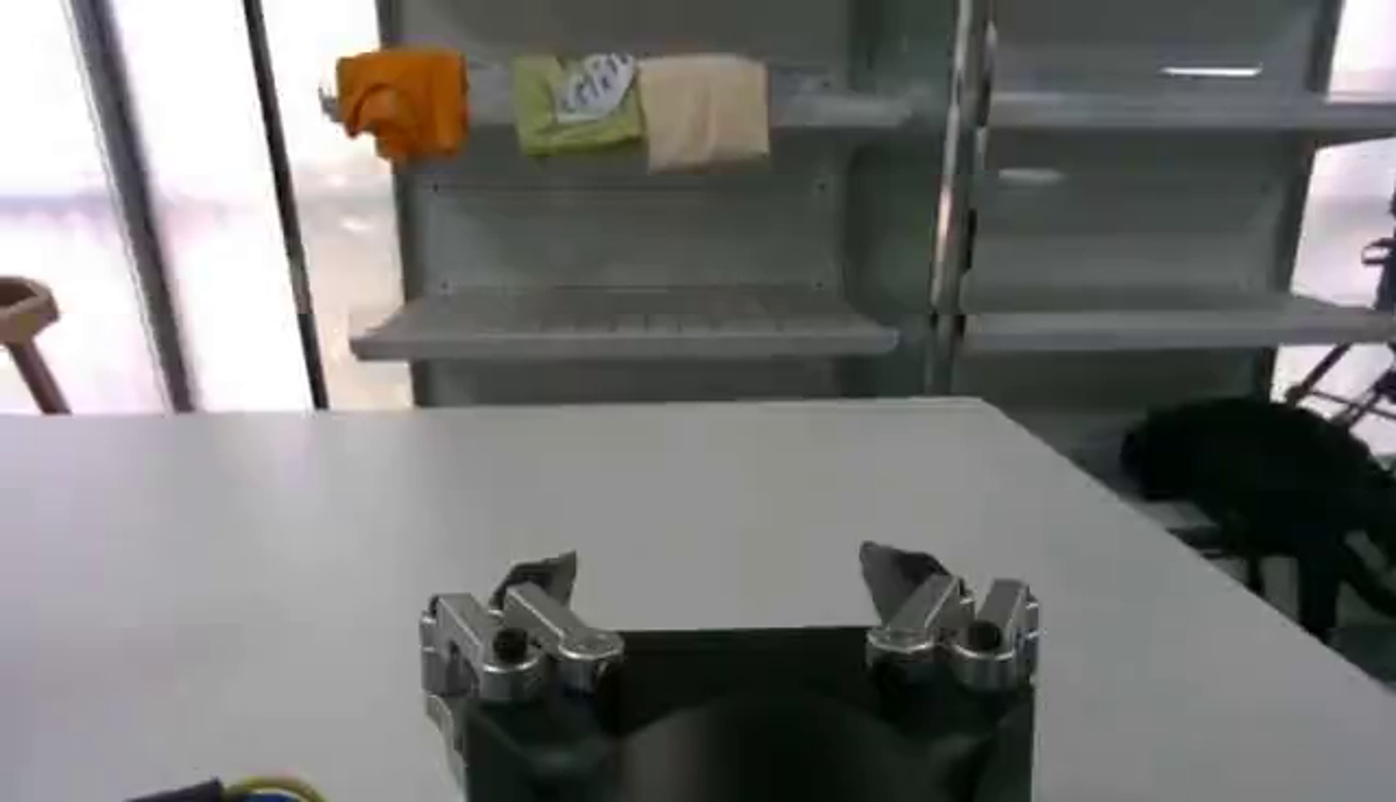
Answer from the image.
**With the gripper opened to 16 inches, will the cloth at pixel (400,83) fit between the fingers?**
Yes

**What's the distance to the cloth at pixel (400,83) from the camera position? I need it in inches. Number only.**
41.1

